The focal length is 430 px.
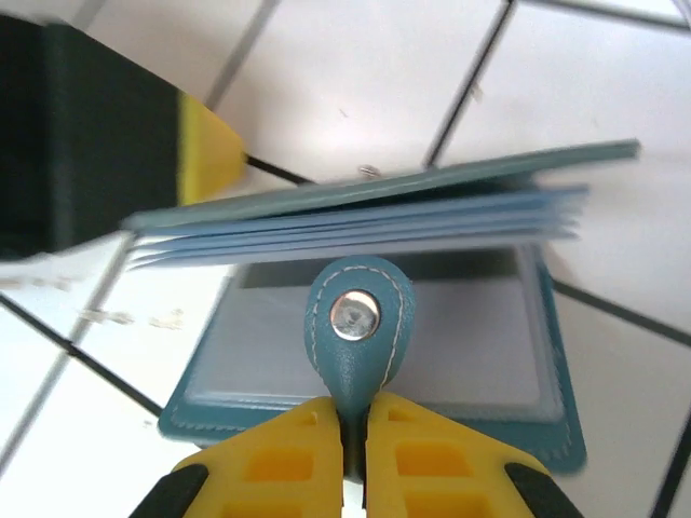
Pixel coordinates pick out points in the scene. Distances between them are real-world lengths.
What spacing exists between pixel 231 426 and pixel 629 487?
4.32 inches

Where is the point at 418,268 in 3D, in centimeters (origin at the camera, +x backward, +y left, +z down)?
(-11.6, -2.0, 0.1)

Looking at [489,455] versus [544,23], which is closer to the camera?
[489,455]

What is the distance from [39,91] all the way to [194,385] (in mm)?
87

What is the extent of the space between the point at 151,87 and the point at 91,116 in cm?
1.9

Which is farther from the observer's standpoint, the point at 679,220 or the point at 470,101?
the point at 470,101

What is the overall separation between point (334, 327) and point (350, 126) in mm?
112

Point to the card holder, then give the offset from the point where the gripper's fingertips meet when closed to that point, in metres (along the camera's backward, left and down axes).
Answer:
(454,357), offset (-0.005, -0.023, -0.013)

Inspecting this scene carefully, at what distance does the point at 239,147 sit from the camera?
6.37 inches

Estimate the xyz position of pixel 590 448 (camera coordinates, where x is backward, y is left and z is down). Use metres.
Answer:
(-0.121, -0.070, 0.053)

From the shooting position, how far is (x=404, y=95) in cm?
16.4

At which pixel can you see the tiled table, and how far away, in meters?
[356,87], 0.170 meters

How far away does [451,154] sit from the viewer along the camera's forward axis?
0.153m

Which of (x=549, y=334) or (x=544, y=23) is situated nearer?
(x=549, y=334)

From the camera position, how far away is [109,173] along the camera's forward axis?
0.117 m

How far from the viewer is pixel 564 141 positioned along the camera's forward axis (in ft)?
0.473

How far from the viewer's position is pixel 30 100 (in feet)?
0.355

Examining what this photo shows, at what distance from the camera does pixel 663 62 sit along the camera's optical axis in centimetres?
14.3

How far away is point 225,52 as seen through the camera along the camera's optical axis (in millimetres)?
191
